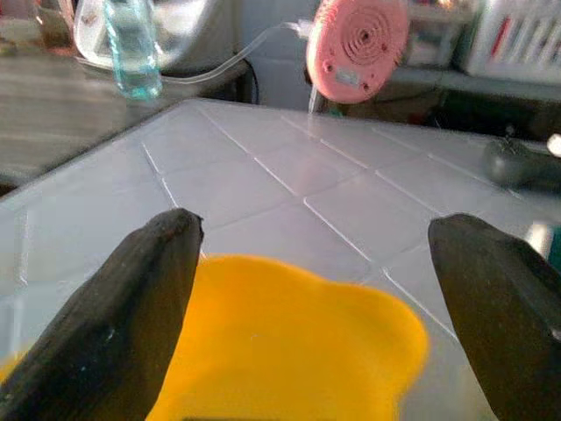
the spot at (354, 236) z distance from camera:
11.1 in.
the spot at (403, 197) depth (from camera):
13.6 in.
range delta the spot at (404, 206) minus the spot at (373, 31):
-5.3 in.
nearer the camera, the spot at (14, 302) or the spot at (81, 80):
The spot at (14, 302).
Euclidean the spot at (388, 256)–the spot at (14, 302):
9.4 in.
